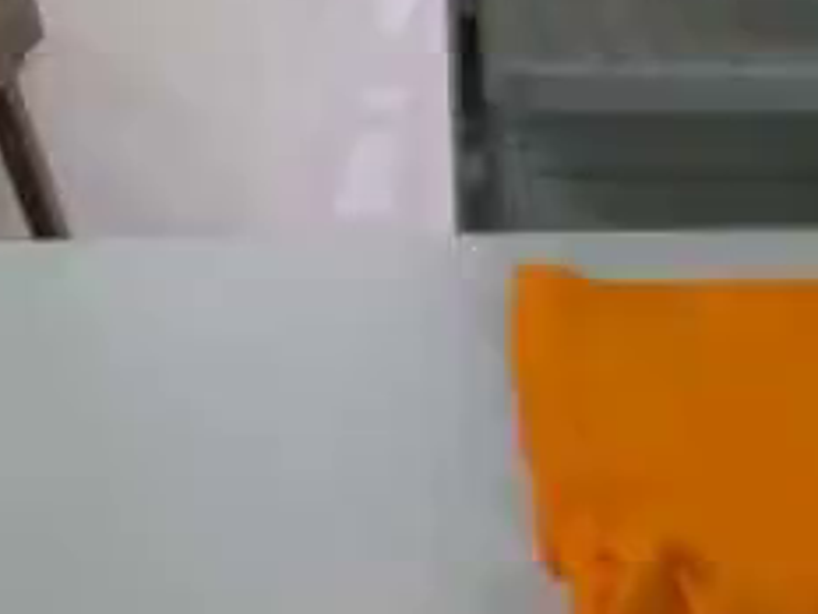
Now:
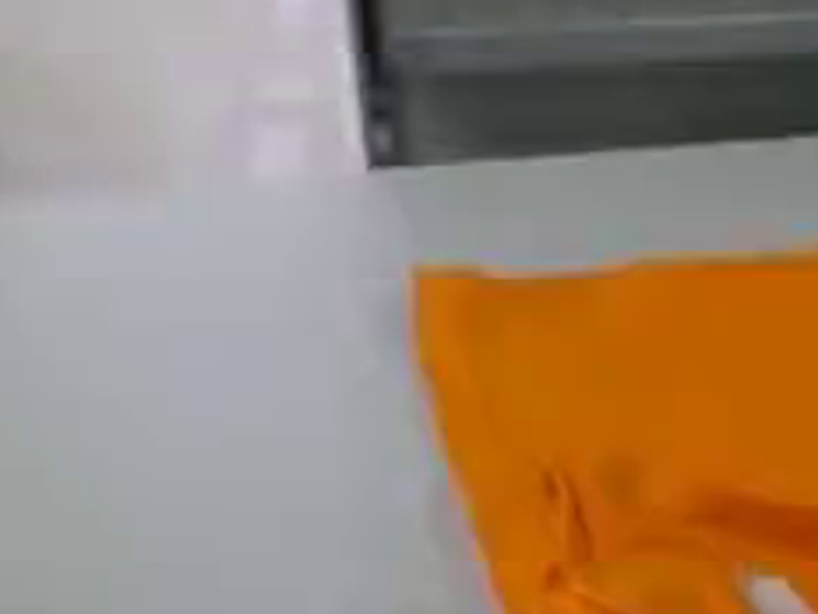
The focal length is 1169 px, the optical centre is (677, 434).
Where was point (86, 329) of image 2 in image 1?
[109, 416]
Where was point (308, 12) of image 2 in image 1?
[409, 36]
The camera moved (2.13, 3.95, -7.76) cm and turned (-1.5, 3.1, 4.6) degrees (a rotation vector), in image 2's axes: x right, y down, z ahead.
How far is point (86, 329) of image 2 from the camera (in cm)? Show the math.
Match in image 1: (109, 416)
Lens distortion: small
With the camera's turn undone = (109, 416) rotated by (1.5, -3.1, -4.6) degrees = (28, 434)
Parallax in y = 434 − 329 = 105 px
Pixels from centre = 434 − 434 = 0 px
Depth = (focal length × move down − pixels from centre × move ahead) / parallax = (1169 × 3.95 − 0 × (-7.76)) / 105 = (4617.55 − 0) / 105 = 4617.55 / 105 = 44.0 cm
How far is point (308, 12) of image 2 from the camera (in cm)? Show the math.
Match in image 1: (409, 36)
Lens distortion: small
With the camera's turn undone = (409, 36) rotated by (1.5, -3.1, -4.6) degrees = (306, 21)
Parallax in y = 21 − 12 = 9 px, too small to triangulate
Estimated depth ≈ 159.2 cm
